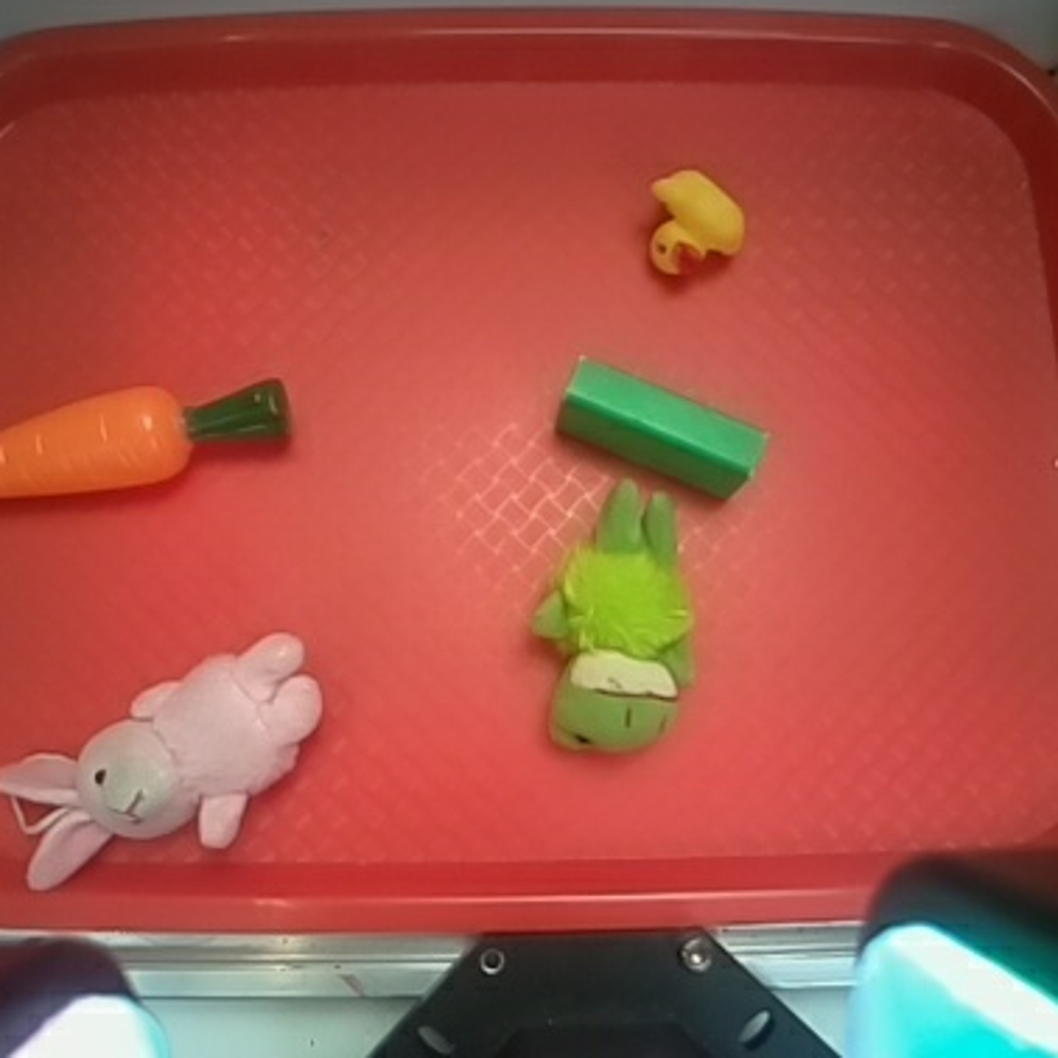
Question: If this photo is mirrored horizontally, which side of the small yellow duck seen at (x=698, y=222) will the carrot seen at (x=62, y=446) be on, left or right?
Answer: right

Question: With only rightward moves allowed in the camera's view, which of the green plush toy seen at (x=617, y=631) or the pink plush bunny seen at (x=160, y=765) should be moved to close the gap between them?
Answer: the pink plush bunny

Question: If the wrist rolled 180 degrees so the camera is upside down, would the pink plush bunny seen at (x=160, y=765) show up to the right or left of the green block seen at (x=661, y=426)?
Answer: right

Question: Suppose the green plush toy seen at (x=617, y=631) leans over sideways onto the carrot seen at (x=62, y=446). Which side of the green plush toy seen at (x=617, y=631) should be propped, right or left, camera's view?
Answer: left

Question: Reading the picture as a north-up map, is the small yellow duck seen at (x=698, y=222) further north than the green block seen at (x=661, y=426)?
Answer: yes

